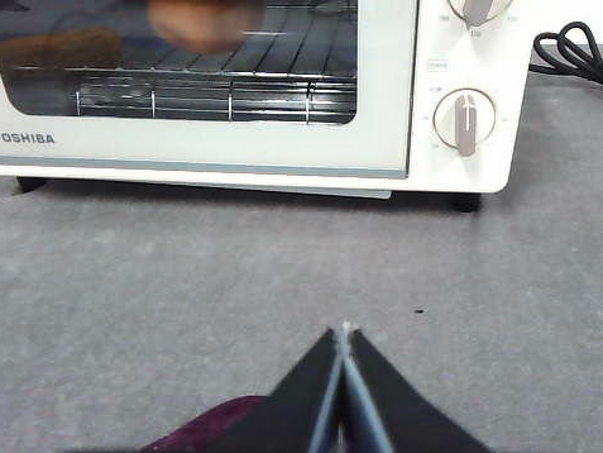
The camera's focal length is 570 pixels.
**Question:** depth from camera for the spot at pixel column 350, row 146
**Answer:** 36.6 cm

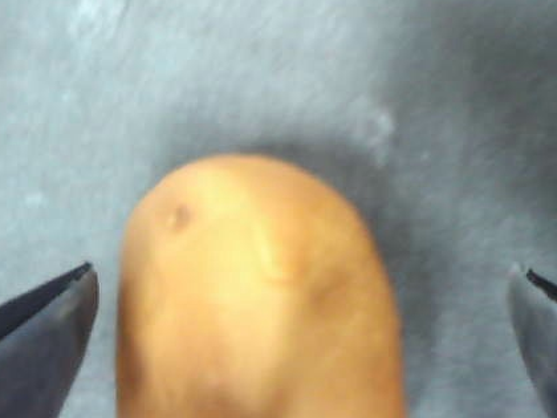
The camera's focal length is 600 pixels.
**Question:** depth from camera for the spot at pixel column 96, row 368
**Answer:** 16.7 cm

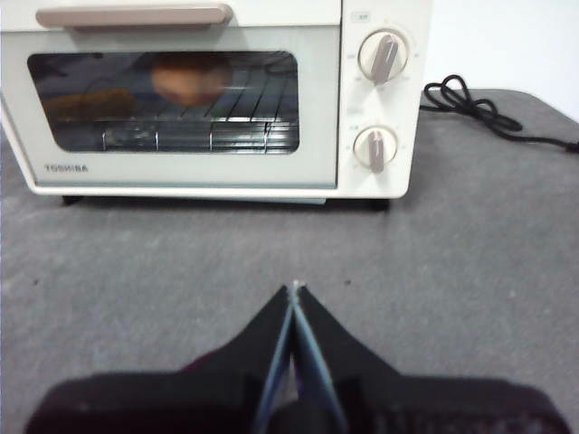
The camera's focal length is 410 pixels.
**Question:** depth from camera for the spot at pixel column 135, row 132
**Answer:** 36.4 cm

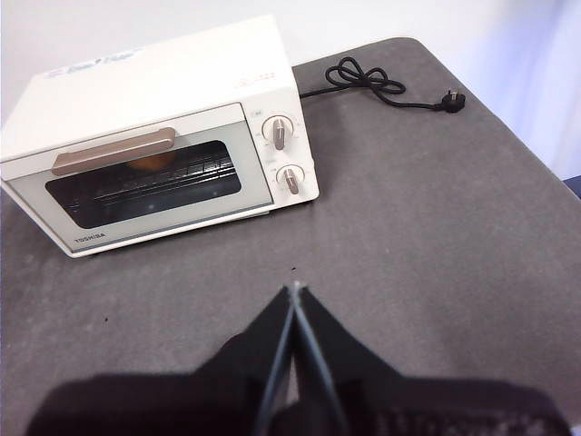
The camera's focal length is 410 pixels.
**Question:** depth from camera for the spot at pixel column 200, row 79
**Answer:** 49.2 cm

